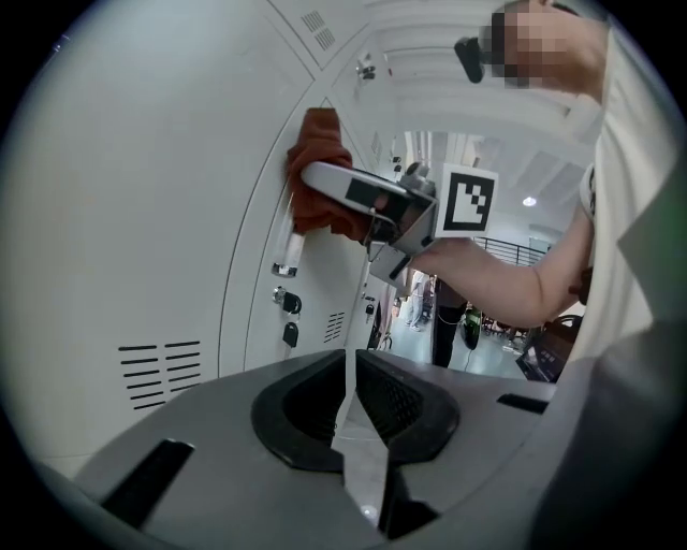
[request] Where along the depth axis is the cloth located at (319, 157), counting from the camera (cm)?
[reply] 12.9 cm
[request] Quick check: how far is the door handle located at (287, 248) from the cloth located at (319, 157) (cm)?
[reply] 9.9 cm
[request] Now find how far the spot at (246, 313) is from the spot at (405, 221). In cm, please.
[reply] 17.5 cm
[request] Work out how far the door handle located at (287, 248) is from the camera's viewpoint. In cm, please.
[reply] 17.2 cm
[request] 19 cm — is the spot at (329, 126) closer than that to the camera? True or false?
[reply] true
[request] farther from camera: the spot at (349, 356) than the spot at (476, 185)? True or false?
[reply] true
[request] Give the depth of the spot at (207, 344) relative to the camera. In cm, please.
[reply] 10.6 cm
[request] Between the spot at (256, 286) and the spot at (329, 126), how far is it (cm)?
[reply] 17.1 cm
